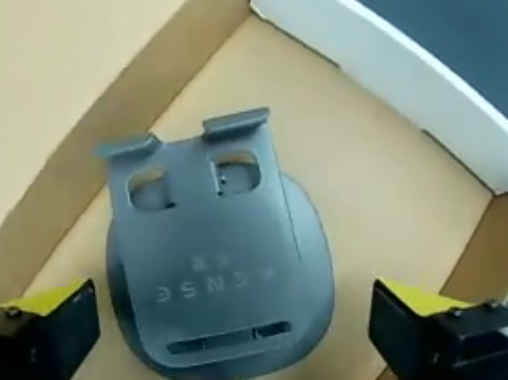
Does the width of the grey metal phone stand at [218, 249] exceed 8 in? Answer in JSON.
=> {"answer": false}
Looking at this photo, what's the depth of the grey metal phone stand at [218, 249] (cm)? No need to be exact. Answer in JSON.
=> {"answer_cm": 12}
